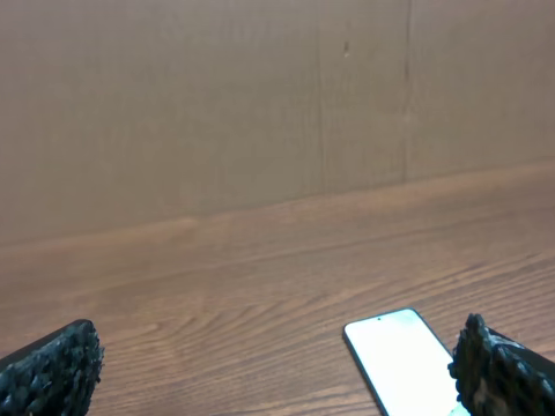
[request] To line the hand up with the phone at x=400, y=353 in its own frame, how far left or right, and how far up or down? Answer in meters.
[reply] right 0.100 m, down 0.181 m
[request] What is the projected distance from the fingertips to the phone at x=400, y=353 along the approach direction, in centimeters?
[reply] 16.4 cm
